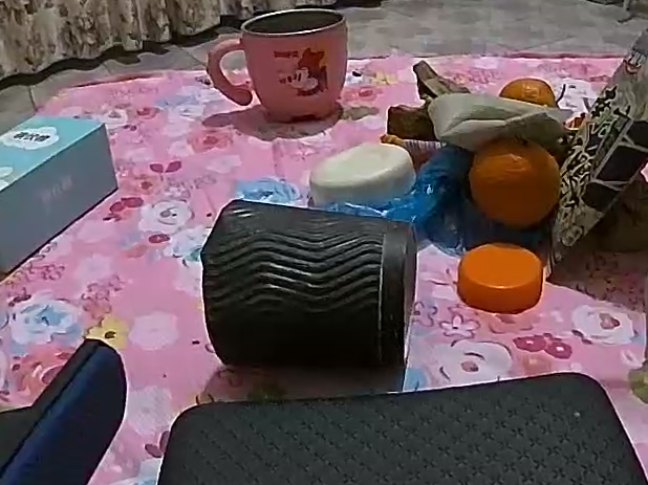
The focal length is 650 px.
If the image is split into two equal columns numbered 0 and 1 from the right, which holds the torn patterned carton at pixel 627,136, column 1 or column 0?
column 0
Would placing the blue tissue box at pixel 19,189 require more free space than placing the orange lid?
yes
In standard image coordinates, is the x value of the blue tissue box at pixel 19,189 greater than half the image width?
no
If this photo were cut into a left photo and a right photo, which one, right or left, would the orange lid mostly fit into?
right
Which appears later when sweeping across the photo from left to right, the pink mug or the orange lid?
the orange lid
